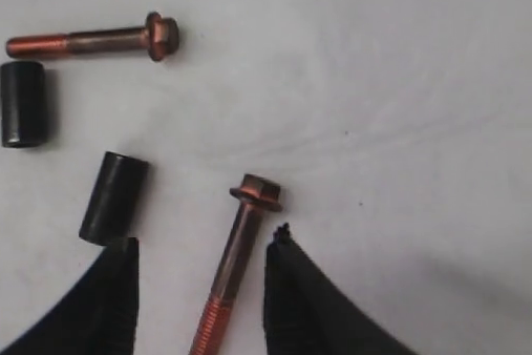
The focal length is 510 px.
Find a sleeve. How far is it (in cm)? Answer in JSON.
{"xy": [114, 195], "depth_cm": 18.6}
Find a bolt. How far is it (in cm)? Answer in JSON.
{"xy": [233, 278], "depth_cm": 18.2}
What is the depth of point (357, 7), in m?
0.20
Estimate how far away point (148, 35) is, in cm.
19.5
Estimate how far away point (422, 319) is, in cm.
17.6
